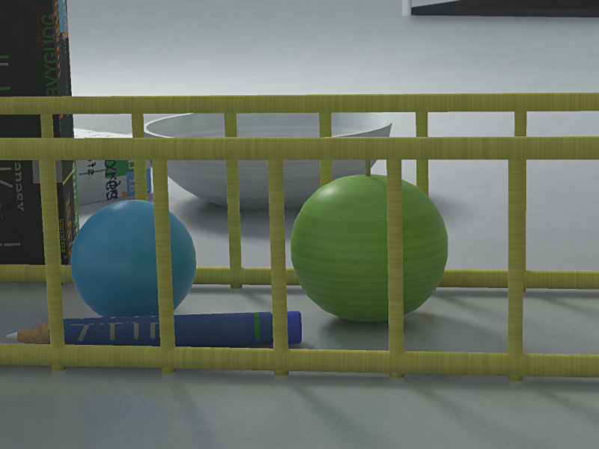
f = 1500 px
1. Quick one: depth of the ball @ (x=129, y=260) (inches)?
25.7in
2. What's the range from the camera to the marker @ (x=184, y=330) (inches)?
25.2in
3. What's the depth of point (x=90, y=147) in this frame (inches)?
23.4in
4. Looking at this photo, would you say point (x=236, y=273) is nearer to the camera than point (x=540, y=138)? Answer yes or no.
no
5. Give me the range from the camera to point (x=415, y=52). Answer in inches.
77.9in
